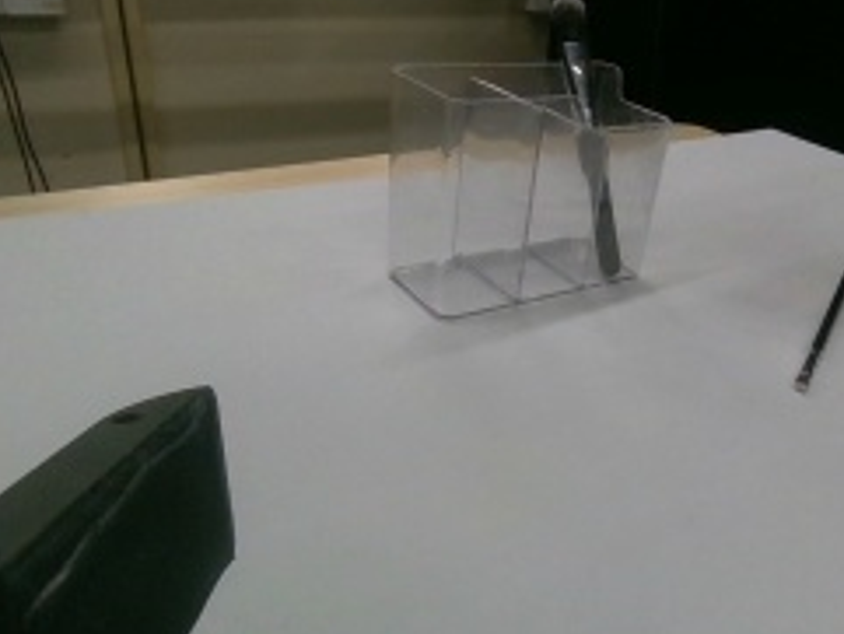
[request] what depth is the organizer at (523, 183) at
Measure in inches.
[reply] 13 inches
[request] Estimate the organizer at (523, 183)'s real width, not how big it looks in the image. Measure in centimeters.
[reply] 13 centimeters
